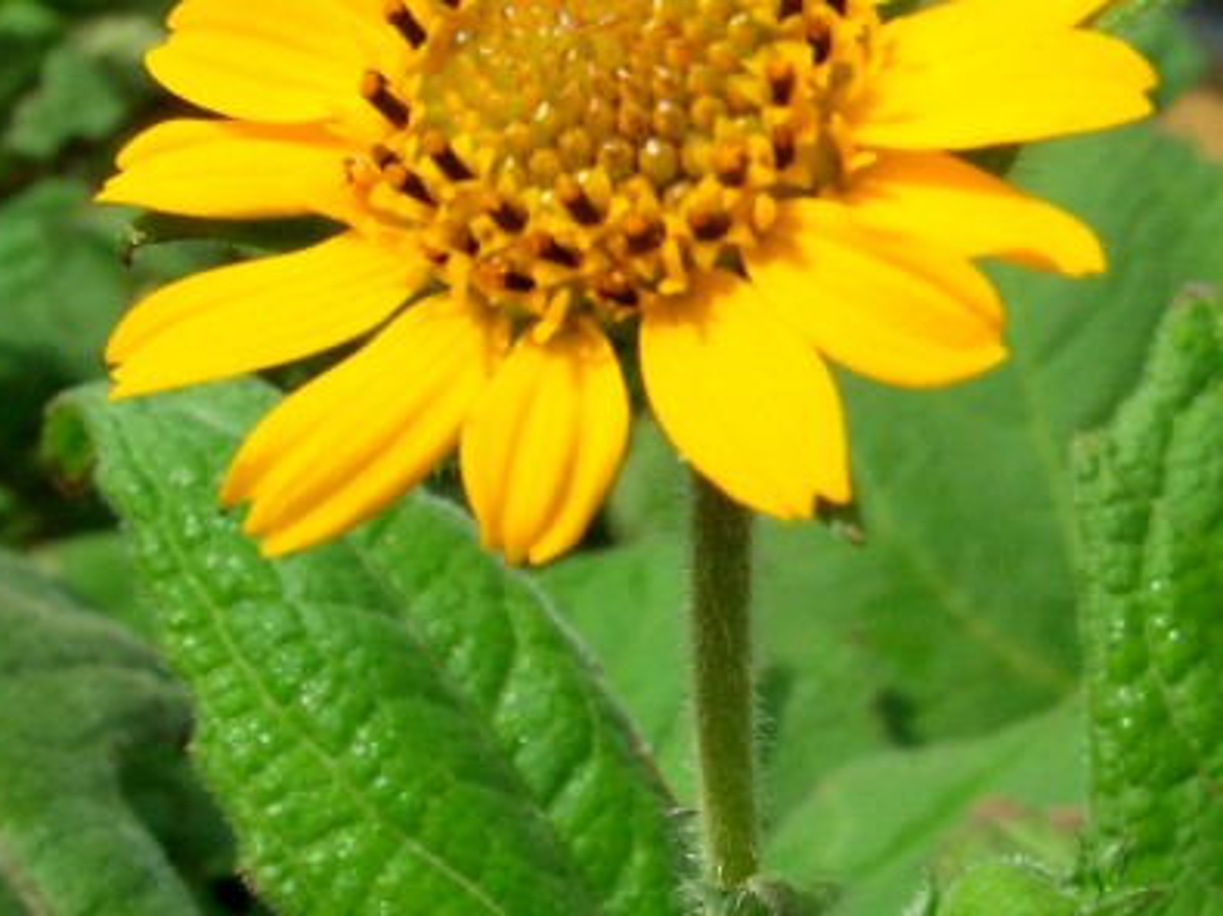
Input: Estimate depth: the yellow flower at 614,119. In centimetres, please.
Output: 15.1
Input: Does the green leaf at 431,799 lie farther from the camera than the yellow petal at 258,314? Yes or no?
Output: yes
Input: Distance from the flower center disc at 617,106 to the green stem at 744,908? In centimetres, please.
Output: 2.9
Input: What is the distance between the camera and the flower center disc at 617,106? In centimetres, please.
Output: 15.1
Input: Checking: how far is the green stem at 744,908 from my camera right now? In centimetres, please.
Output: 14.3
